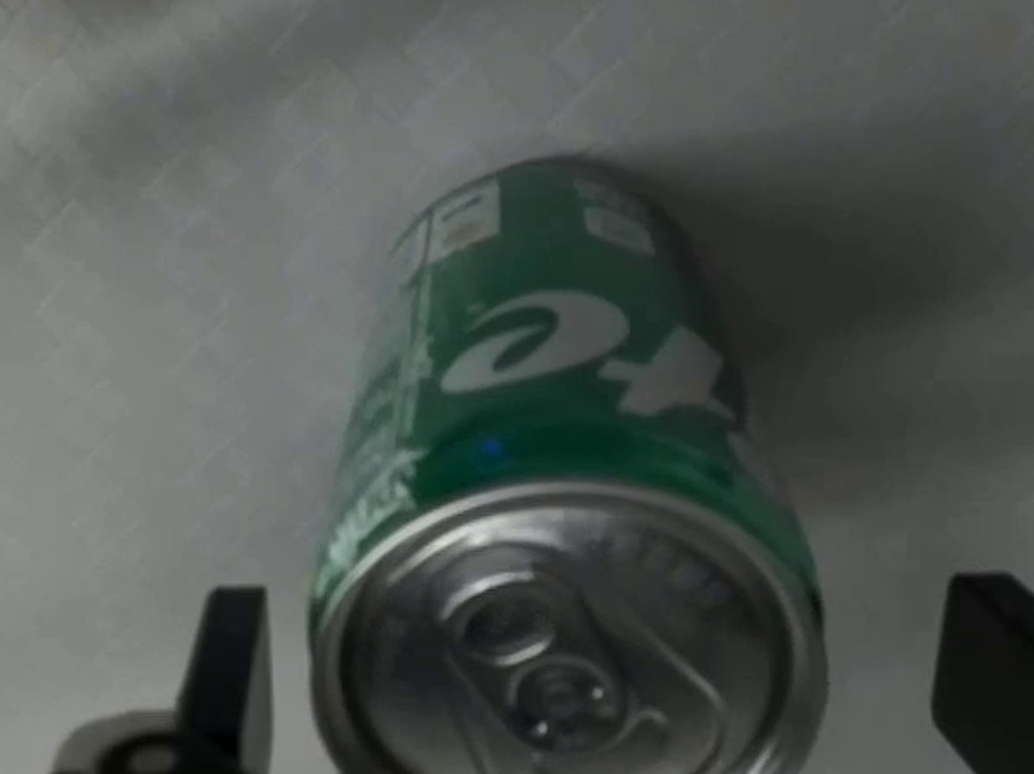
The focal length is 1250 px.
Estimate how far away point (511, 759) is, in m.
0.137
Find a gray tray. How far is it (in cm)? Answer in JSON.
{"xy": [1031, 125], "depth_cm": 20.2}
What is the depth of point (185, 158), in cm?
21.2
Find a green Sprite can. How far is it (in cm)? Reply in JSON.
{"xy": [559, 609], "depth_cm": 12.7}
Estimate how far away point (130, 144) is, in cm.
21.2
